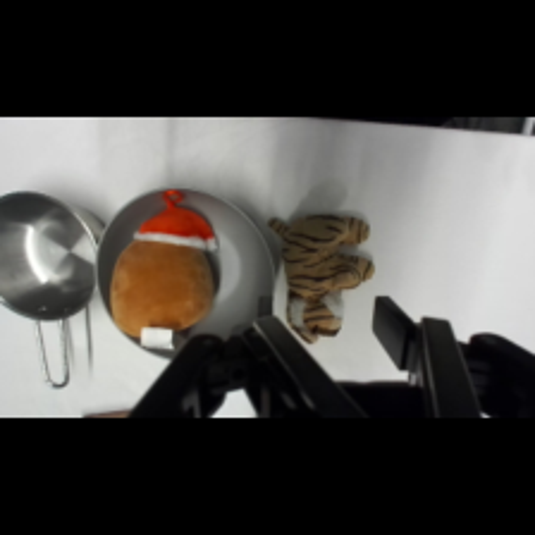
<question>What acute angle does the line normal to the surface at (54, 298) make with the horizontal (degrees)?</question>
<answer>25</answer>
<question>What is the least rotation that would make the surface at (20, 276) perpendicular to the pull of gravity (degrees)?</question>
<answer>67</answer>
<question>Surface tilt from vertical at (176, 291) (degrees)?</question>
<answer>62</answer>
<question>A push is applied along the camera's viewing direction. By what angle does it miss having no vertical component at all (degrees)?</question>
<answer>78</answer>
